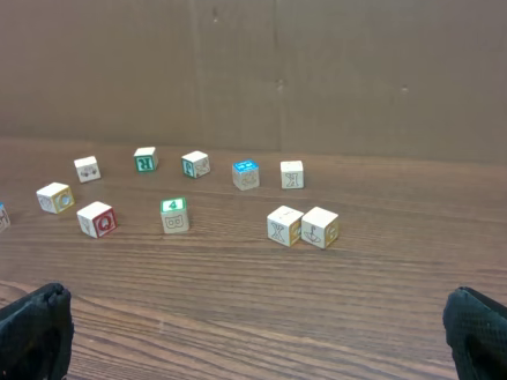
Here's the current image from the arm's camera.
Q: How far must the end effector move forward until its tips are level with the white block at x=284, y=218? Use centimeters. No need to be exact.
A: 28 cm.
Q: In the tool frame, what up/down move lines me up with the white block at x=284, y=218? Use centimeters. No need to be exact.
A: Down by 15 cm.
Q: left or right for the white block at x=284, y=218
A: Right.
